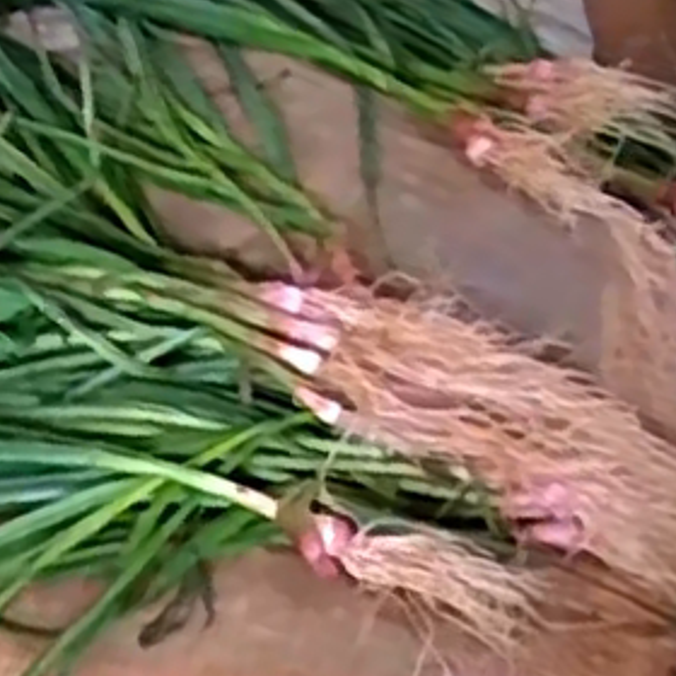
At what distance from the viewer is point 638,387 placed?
78.0 cm

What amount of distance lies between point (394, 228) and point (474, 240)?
1.73 inches

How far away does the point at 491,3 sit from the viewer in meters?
1.181

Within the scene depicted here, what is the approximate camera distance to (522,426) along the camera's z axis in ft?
2.106

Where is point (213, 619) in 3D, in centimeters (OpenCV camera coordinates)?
(-5.1, 11.6, 58.2)

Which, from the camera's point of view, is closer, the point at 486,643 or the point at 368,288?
the point at 486,643

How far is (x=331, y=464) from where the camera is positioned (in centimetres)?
63.7

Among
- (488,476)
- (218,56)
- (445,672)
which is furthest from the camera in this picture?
(218,56)

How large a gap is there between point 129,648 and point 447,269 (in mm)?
287

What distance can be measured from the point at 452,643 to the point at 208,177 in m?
0.317

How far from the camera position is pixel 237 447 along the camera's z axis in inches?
25.10

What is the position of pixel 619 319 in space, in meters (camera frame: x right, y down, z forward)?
(0.151, -0.010, 0.760)

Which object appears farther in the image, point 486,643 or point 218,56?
point 218,56

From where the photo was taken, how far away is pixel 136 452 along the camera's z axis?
61.7cm

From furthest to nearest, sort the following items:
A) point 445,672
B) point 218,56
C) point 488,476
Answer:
point 218,56 → point 488,476 → point 445,672

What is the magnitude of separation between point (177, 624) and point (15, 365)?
0.149 m

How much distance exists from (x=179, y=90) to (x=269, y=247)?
16.0 cm

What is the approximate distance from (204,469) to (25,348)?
0.104m

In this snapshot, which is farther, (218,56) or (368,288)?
(218,56)

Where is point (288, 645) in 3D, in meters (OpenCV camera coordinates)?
(-0.020, 0.124, 0.573)

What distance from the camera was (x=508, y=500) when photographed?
629 millimetres

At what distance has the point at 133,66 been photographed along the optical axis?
2.841ft

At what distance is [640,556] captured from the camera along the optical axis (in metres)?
0.627
